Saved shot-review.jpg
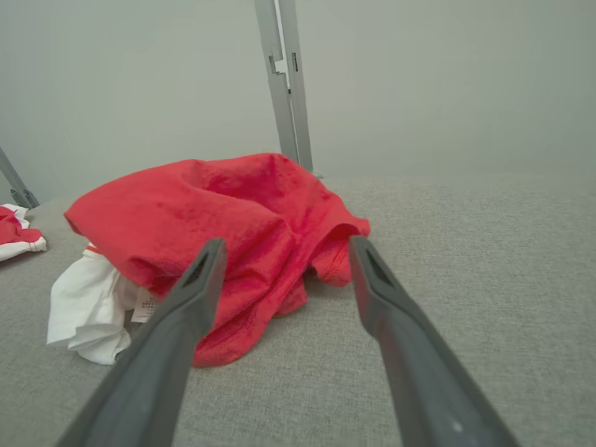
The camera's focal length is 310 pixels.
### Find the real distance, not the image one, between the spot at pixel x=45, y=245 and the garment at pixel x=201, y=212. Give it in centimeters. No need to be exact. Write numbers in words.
Twenty-nine centimetres

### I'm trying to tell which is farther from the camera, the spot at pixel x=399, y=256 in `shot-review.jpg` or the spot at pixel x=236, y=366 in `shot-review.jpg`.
The spot at pixel x=399, y=256 in `shot-review.jpg`

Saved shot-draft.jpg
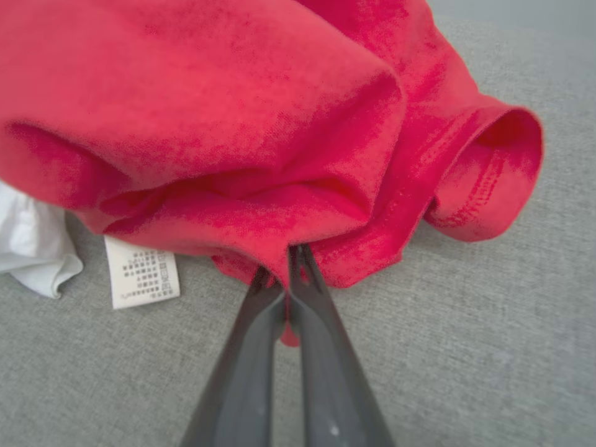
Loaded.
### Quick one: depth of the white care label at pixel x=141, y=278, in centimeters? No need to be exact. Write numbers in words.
Twelve centimetres

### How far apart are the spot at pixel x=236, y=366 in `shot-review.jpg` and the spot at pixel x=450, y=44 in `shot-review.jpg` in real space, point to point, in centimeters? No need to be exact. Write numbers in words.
Sixty-two centimetres

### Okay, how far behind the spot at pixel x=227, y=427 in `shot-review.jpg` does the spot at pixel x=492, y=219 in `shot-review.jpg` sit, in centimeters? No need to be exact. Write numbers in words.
Twelve centimetres

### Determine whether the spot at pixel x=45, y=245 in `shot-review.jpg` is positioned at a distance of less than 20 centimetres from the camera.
No

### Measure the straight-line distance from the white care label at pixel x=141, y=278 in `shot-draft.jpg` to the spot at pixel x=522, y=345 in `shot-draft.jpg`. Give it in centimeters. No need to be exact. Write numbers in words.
Fifteen centimetres

